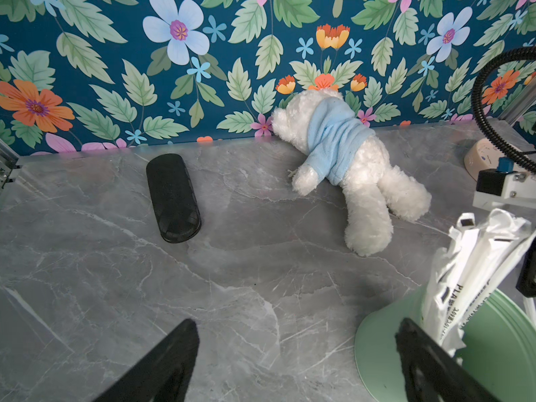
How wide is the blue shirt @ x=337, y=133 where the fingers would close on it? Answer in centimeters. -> 9.3
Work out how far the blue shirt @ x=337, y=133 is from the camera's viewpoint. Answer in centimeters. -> 36.6
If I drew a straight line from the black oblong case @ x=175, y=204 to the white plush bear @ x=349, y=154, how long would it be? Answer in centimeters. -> 27.9
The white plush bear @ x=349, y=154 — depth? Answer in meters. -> 0.355
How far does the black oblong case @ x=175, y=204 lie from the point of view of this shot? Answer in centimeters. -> 34.5
